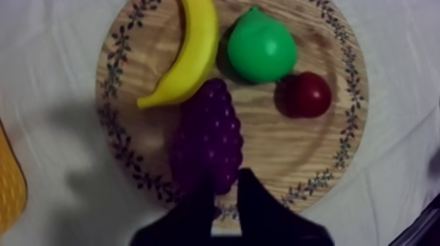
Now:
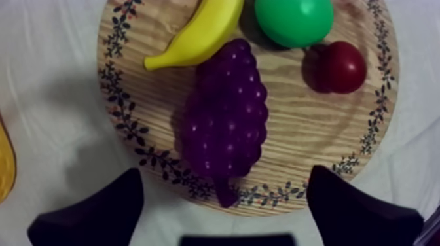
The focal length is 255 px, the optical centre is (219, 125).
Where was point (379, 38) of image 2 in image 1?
[347, 62]
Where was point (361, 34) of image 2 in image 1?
[329, 61]
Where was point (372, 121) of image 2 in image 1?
[343, 139]
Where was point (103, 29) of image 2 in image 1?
[99, 74]
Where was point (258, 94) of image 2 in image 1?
[233, 126]
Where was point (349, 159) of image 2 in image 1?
[323, 175]
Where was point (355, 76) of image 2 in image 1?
[320, 102]
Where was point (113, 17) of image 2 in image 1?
[108, 64]
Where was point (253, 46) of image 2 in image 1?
[229, 83]
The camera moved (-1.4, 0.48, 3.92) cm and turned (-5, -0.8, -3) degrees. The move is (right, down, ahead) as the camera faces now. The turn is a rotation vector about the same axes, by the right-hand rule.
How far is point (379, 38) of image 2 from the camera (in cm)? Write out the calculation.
Same point in image 1: (347, 62)
Lens distortion: too large to triangulate
Depth ≈ 23.9 cm
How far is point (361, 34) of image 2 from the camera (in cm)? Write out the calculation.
Same point in image 1: (329, 61)
Lens distortion: too large to triangulate
Depth ≈ 23.9 cm
